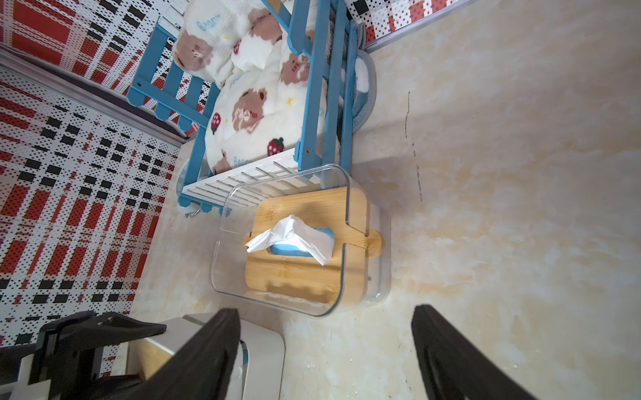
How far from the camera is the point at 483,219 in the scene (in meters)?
0.217

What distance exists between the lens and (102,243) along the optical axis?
642 millimetres

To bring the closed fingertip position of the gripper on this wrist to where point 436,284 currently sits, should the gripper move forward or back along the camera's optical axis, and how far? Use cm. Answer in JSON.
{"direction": "forward", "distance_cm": 12.9}

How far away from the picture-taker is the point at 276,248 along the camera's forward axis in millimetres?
274

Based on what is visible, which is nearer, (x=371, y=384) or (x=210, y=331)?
(x=210, y=331)

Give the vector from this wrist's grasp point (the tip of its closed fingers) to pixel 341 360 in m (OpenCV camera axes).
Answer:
(0.021, 0.124, 0.161)

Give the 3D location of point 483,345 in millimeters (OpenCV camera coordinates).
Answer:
(137, 119, 192)

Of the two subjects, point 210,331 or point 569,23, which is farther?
point 569,23

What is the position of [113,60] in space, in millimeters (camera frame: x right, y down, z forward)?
(-509, -308, 543)

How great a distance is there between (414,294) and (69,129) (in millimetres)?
900

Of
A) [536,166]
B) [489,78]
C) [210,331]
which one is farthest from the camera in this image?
[489,78]

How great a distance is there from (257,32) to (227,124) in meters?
0.148

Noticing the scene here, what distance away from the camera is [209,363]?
0.256 ft

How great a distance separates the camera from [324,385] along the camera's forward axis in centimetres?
25.9

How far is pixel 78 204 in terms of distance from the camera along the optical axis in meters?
0.609

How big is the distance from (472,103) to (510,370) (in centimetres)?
24.2

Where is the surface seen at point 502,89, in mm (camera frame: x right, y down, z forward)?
(195, -109, 242)

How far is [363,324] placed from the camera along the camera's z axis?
9.96 inches

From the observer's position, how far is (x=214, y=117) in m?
0.424

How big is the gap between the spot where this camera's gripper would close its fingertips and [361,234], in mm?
126

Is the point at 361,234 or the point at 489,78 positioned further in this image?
the point at 489,78

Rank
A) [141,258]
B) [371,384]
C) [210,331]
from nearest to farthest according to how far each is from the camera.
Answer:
[210,331], [371,384], [141,258]

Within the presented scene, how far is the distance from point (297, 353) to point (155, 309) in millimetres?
460

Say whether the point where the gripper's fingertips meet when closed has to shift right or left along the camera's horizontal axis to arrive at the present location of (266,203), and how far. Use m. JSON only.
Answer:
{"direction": "left", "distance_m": 0.078}

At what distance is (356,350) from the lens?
0.250 m

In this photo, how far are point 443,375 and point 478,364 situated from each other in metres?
0.020

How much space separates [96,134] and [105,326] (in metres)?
0.641
